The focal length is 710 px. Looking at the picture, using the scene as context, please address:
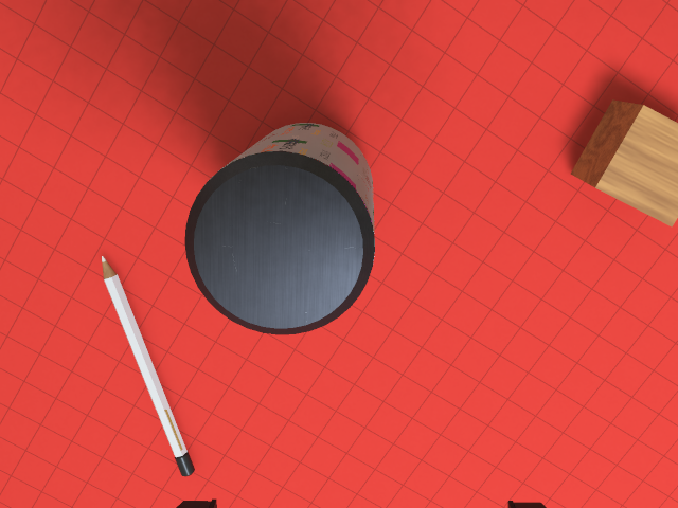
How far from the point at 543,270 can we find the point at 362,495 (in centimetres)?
16.6

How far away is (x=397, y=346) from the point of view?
1.254 ft

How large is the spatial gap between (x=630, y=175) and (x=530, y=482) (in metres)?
0.19

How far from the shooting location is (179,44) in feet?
1.13

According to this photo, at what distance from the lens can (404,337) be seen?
1.249 ft

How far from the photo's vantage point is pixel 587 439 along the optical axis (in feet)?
1.29

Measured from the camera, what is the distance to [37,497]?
41.6 centimetres

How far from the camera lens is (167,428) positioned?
0.39 metres

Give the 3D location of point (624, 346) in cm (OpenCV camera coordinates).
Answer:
(15.5, 5.0, 37.7)

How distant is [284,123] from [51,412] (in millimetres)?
207

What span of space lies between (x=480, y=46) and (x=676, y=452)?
0.25 metres

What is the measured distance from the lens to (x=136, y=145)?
1.179ft

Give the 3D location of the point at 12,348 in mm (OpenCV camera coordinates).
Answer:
(-176, 51, 392)

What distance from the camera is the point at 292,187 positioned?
0.24 meters
